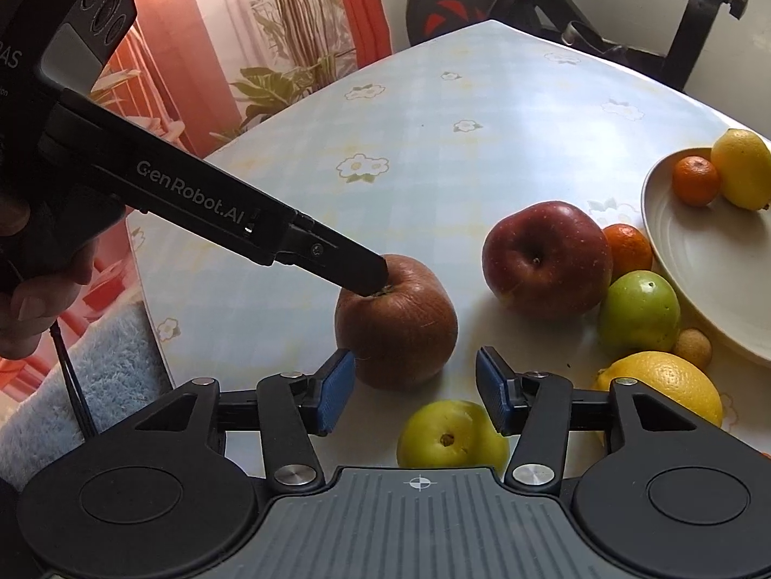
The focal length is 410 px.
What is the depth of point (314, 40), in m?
0.72
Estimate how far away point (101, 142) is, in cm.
7.9
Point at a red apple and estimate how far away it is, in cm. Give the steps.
Position in the image: (546, 257)
Endpoints: (523, 210), (571, 314)
Span in pixels = sqrt((571 - 523)^2 + (314 - 210)^2) = 115 px
Actual span: about 5.7 cm
Depth = focal length * actual span / span in pixels = 410 * 5.7 / 115 = 20.3 cm
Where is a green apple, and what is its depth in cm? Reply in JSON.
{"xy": [447, 433], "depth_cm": 15.1}
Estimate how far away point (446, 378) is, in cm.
20.7
